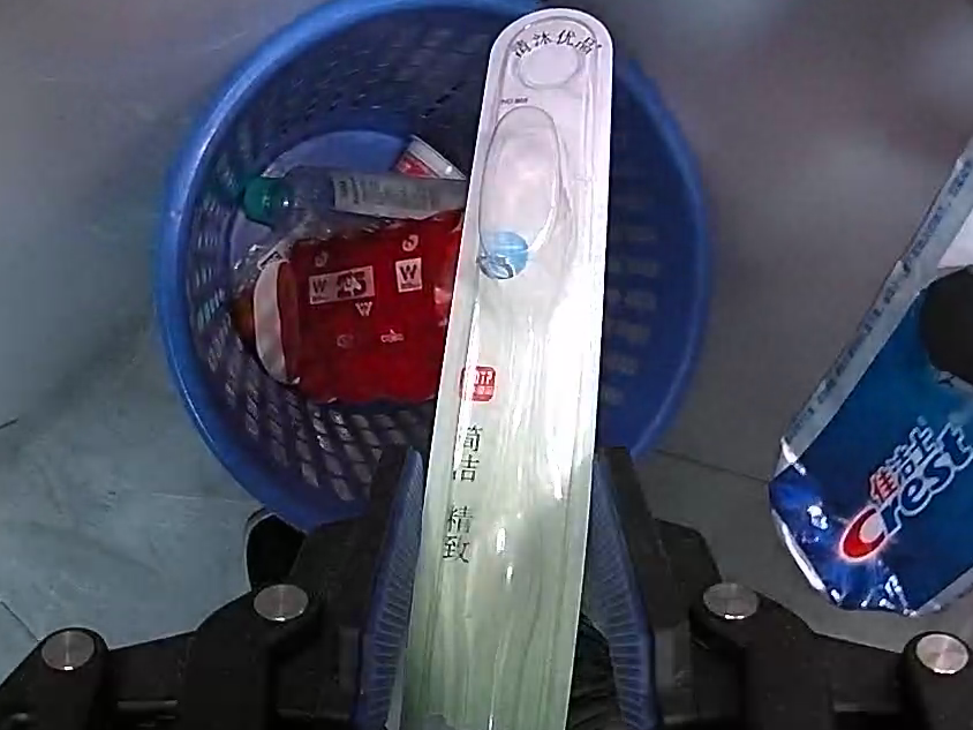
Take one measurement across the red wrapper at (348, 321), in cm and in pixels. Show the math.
Physical size ≈ 10.7 cm
Endpoints: (348, 231), (348, 406)
Apparent size = 406 - 231 = 175 px
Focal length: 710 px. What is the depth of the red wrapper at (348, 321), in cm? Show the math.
Distance = focal length · physical size / apparent size = 710 · 10.7 / 175 = 43.4 cm
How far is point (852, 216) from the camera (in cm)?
26.7
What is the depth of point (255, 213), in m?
0.456
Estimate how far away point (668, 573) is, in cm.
8.2
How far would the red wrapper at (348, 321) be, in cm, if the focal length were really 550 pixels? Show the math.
Distance = focal length · physical size / apparent size = 550 · 10.7 / 175 = 33.6 cm
